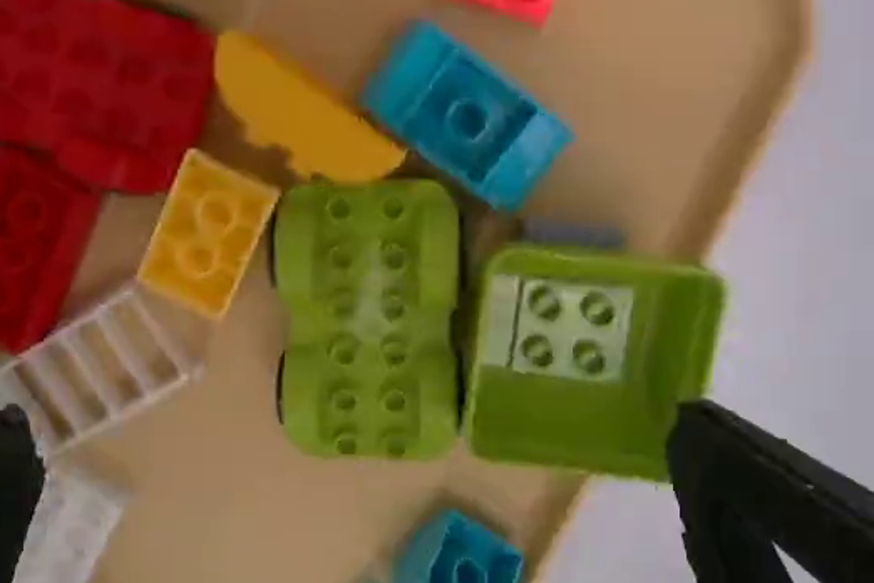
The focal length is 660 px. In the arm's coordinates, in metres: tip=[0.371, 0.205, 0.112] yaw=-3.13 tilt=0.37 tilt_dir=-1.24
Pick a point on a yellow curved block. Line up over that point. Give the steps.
Yellow curved block: at (283, 111)
Spot straight below the gripper: (397, 274)
Gap right in the image ≈ -0.033 m
Gap up in the image ≈ 0.050 m
Image right, in the arm's axes = (cos(yaw), sin(yaw)) = (cos(-3.13), sin(-3.13)) = (-1.000, -0.012)
Image up, in the arm's axes = (-sin(yaw), cos(yaw)) = (0.012, -1.000)
Move = gap right × image right + gap up × image up = -0.033 × (-1.000, -0.012) + 0.050 × (0.012, -1.000) = (0.034, -0.050) m
New position = tip + move = (0.371, 0.205) + (0.034, -0.050) = (0.405, 0.155) m
Length of the move = √(0.034² + (-0.050)²) = 0.060 m
Already lined up (within 0.02 m)? 0.060 ≥ 0.02, so no
